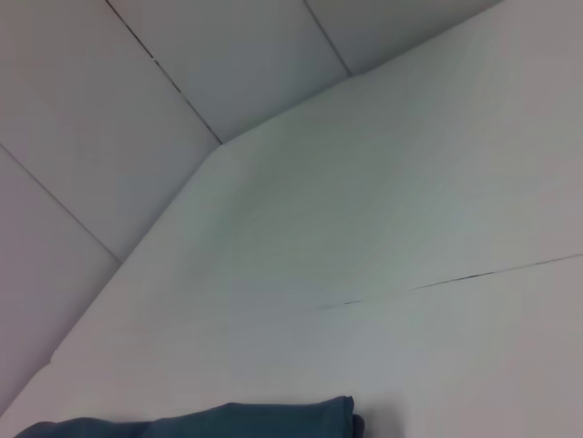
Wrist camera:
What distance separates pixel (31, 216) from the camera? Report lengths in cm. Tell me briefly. Pixel (31, 216) has a depth from the camera of 92.4 cm.
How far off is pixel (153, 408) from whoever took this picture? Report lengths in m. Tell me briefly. Seen from the camera, pixel (153, 408) lies at a depth of 0.564 m.
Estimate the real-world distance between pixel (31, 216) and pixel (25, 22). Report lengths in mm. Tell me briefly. The vector from pixel (31, 216) to pixel (25, 22) has a length of 341 mm.
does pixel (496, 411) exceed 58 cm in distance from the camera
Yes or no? no
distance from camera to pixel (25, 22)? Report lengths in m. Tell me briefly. Pixel (25, 22) appears at a camera distance of 0.966 m.
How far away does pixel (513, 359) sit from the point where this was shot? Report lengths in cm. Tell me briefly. From the viewpoint of this photo, pixel (513, 359) is 34.5 cm away.
